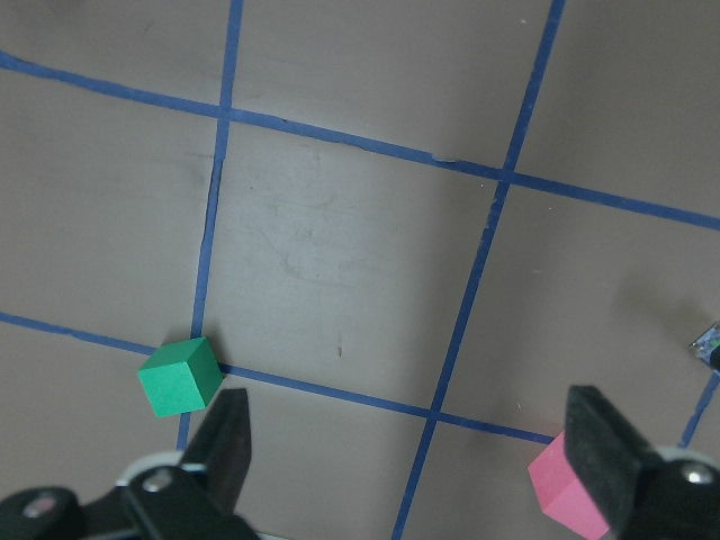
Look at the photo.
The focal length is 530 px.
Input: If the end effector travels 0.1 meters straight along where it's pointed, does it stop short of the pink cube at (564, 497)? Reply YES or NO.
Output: YES
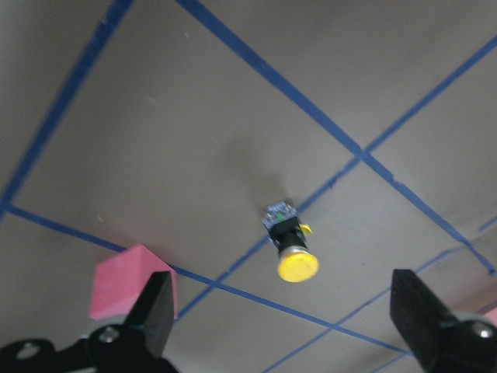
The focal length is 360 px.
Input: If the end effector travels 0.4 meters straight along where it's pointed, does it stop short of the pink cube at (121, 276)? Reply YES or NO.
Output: NO
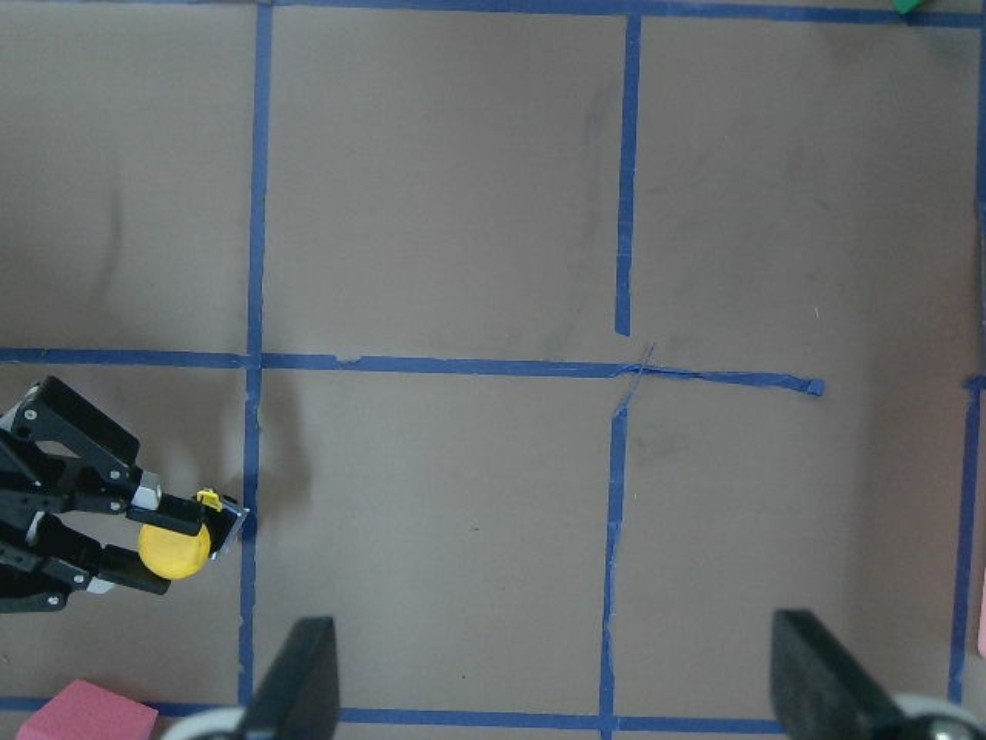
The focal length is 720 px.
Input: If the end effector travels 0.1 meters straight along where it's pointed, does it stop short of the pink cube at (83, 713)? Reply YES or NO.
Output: YES
